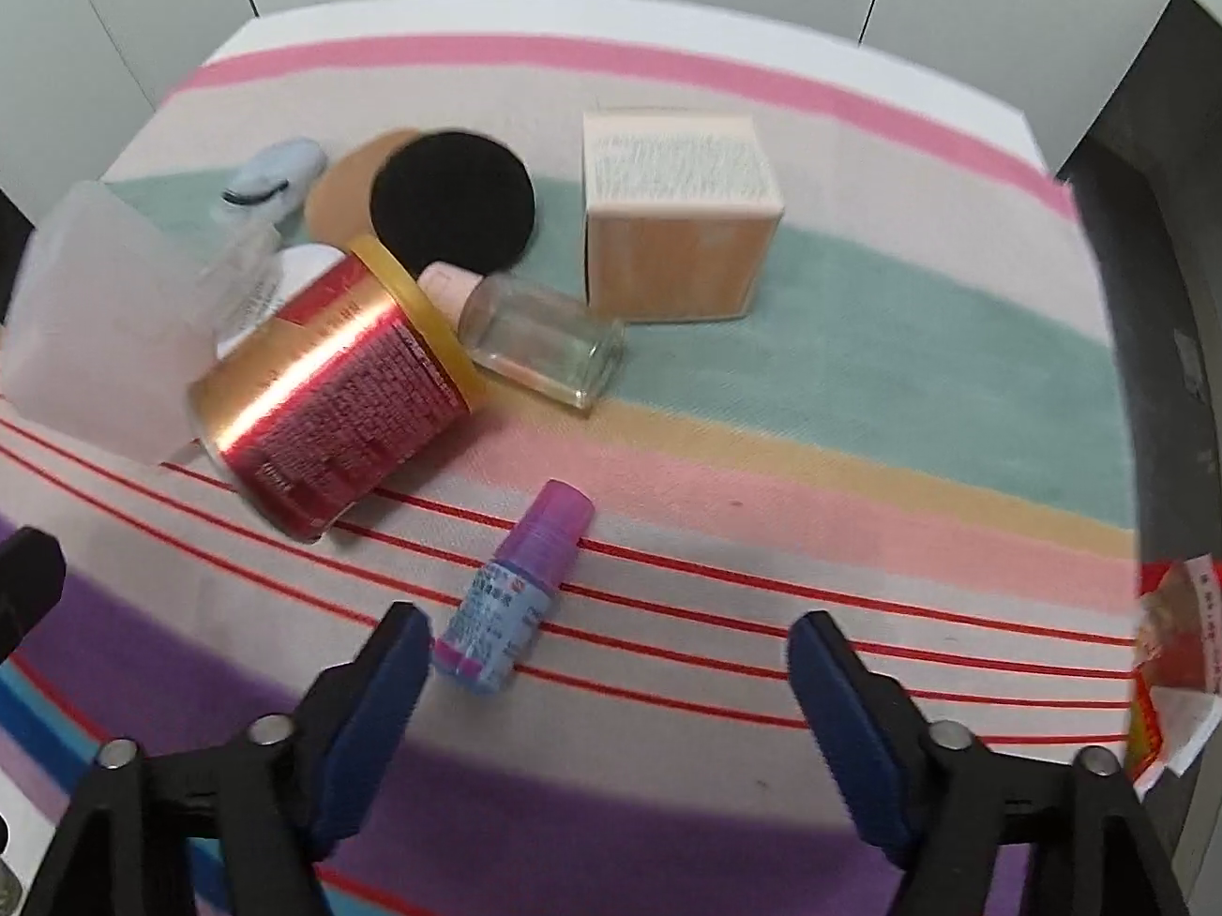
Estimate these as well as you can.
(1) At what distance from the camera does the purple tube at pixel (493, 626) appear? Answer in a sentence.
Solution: From the look of it, the purple tube at pixel (493, 626) is 131 millimetres from the camera.
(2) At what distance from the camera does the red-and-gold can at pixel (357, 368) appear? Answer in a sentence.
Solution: From the look of it, the red-and-gold can at pixel (357, 368) is 118 millimetres from the camera.
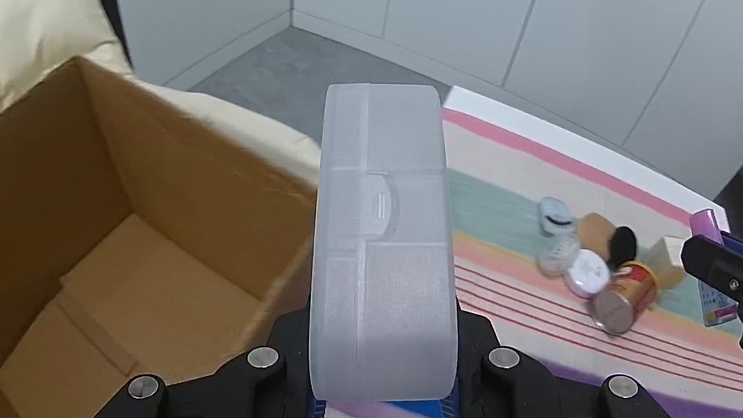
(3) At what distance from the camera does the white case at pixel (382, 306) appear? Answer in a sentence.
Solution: From the look of it, the white case at pixel (382, 306) is 75 millimetres from the camera.
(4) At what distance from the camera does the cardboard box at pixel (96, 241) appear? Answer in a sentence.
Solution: From the look of it, the cardboard box at pixel (96, 241) is 369 millimetres from the camera.
